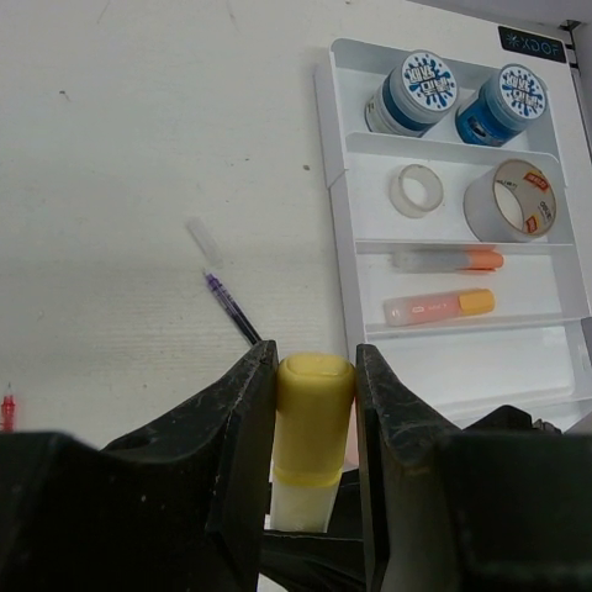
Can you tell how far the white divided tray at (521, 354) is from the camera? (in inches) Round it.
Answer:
About 20 inches.
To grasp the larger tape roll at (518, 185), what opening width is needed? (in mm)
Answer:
About 96 millimeters.
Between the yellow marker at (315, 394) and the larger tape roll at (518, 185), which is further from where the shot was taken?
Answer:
The larger tape roll.
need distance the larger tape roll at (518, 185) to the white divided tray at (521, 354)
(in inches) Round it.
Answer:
About 7 inches.
